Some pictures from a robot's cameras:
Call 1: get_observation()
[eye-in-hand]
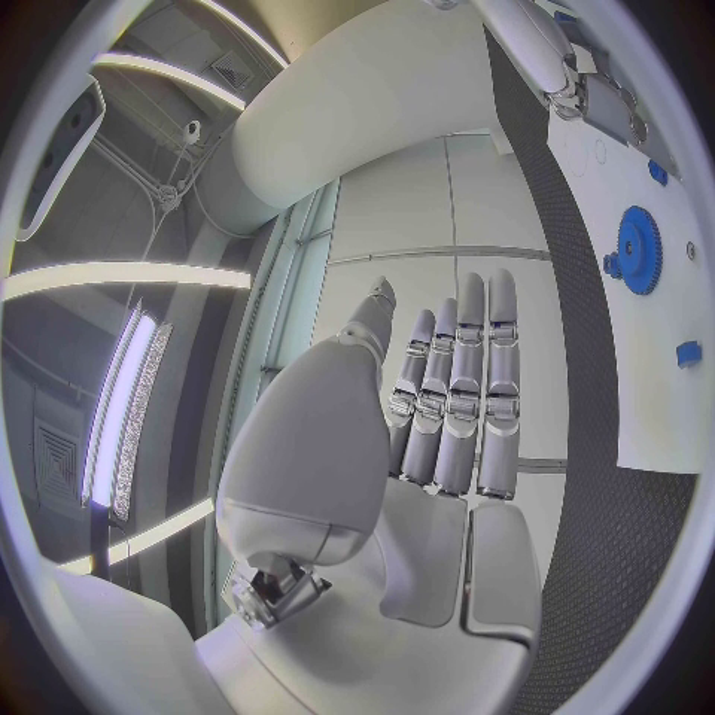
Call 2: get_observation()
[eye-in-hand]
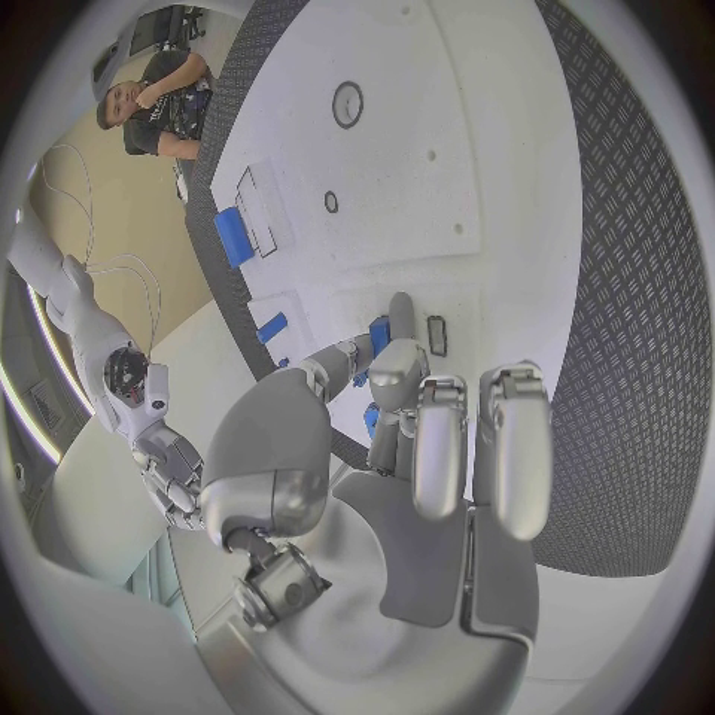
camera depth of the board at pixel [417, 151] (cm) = 7
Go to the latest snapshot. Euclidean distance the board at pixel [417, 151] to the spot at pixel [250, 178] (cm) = 14
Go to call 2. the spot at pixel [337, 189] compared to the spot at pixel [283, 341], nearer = spot at pixel [337, 189]
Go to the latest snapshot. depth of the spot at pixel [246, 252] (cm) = 21
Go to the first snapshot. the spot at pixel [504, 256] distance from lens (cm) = 84
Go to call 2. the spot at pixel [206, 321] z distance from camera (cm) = 109
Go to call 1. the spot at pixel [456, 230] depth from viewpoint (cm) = 98
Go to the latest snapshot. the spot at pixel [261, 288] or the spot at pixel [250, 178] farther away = spot at pixel [261, 288]
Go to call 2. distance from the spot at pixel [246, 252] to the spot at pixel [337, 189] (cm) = 16
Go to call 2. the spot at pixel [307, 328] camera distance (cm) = 22
